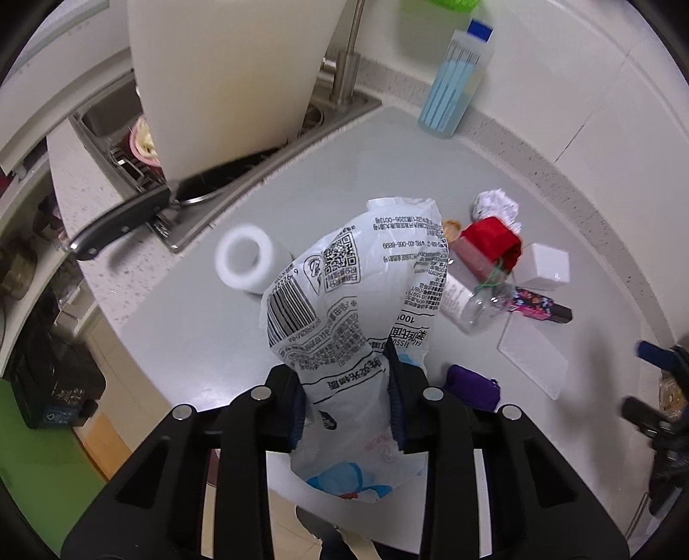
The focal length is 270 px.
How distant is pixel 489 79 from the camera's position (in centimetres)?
28.5

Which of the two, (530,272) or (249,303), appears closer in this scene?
(249,303)

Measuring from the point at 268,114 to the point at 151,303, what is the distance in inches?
9.71

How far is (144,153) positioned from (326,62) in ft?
1.018

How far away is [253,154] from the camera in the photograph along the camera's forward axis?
0.290 m

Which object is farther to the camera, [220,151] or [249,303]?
[220,151]

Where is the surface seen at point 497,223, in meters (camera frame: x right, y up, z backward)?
(0.144, 0.052, -0.214)

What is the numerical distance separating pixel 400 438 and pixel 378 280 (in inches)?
2.08

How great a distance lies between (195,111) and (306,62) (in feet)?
0.517

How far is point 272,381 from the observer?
0.276ft

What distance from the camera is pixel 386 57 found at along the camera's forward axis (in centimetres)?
35.5

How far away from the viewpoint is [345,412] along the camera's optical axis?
89 mm

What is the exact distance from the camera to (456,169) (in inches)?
12.98

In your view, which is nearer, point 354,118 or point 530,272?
point 530,272

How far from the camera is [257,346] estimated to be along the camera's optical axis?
189 mm

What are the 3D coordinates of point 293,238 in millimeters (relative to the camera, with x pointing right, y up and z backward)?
(-46, 37, -236)

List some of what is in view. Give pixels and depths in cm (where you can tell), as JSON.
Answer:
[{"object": "grey counter", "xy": [194, 336], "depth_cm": 18.3}, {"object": "white plastic tissue wrapper", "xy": [358, 280], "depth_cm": 9.1}, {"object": "white cutting board", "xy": [228, 86], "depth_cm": 18.4}, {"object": "sink", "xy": [353, 108], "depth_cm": 36.2}, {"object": "black-handled knife", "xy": [125, 220], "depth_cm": 17.6}, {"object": "tissue roll", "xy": [246, 259]}]

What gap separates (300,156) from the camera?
0.287 meters
